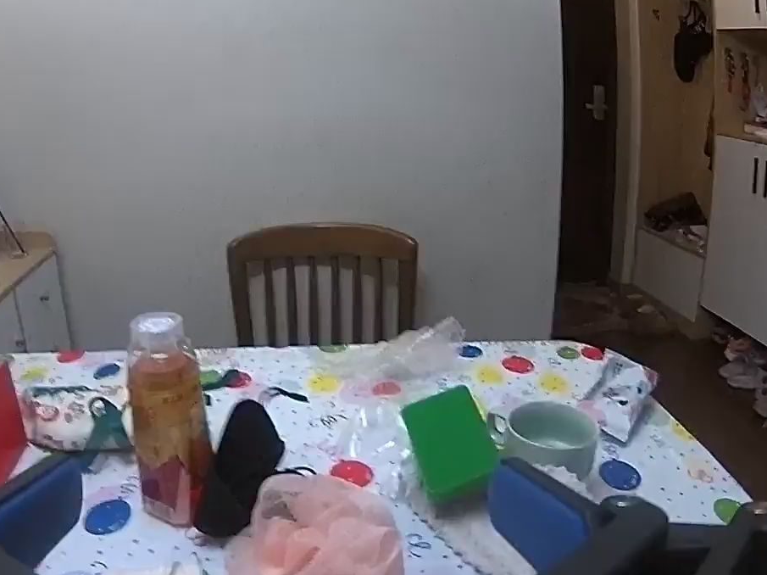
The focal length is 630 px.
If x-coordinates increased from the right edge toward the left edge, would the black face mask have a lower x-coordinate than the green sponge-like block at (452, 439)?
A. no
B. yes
A.

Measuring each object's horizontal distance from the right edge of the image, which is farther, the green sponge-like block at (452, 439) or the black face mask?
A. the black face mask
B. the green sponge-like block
A.

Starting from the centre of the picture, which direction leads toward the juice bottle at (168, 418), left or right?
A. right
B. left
B.

